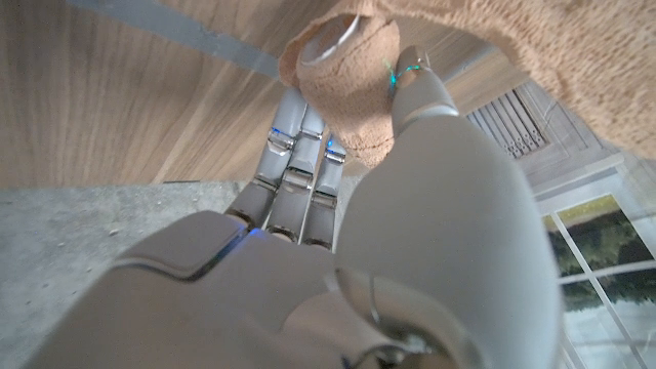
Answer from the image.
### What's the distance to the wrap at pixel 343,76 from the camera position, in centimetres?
9.8

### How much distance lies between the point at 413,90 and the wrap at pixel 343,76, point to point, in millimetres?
30

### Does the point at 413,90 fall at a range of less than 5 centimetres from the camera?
no

